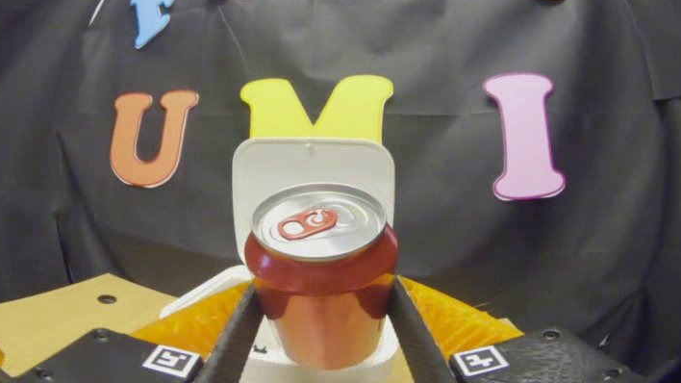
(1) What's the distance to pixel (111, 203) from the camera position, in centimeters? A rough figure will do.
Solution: 73 centimeters
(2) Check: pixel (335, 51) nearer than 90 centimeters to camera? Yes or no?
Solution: Yes
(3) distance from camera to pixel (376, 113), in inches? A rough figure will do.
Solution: 25 inches
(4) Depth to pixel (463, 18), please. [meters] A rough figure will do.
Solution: 0.58 meters
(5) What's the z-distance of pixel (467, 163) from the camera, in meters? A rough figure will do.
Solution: 0.59 meters
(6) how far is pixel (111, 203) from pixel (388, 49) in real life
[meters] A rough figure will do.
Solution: 0.90 meters
